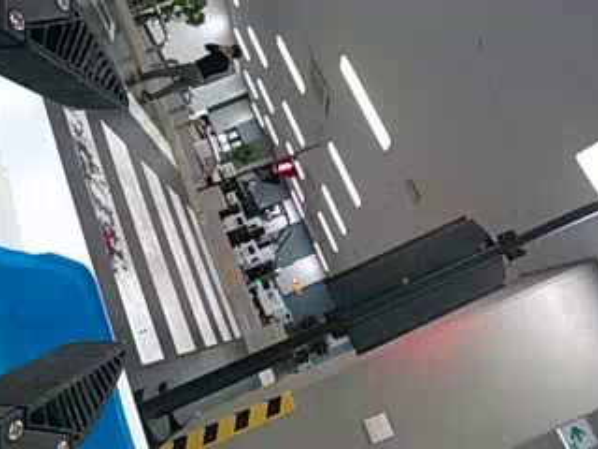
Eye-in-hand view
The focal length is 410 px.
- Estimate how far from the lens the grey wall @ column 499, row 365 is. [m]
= 2.26
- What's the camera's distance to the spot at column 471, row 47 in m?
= 2.78
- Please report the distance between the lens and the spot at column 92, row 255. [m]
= 2.37
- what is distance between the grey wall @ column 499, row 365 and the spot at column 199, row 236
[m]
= 4.85
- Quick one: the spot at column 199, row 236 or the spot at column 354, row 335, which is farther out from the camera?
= spot at column 199, row 236
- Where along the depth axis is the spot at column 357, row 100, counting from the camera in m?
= 5.05
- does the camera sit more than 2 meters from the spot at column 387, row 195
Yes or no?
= yes
